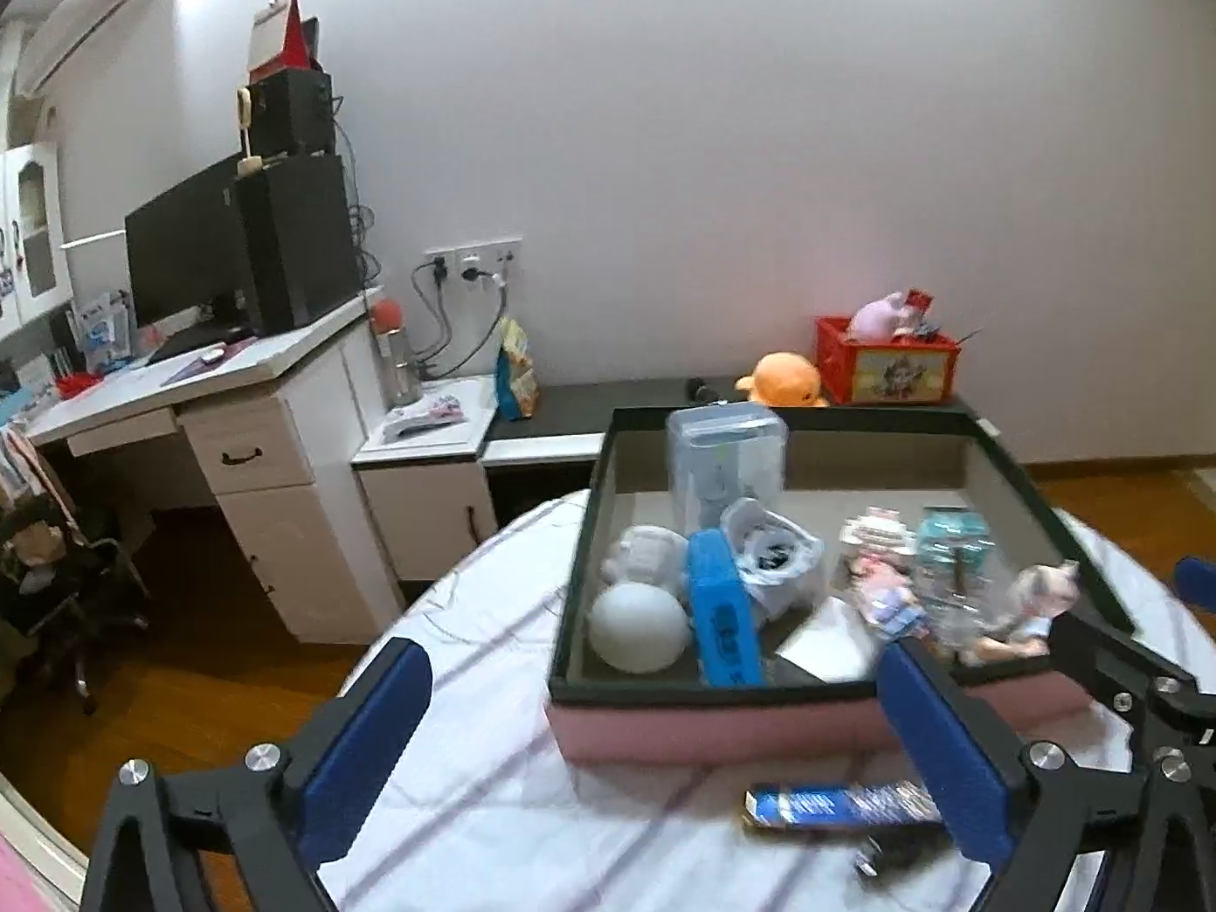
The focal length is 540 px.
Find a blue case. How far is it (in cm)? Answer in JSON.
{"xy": [728, 642], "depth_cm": 23.5}
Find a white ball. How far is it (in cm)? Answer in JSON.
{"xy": [640, 630], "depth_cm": 24.1}
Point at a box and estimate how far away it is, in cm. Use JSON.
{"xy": [907, 460], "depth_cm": 37.9}
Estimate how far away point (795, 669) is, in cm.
22.9
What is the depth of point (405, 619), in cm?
29.3
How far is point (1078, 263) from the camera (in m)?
1.201
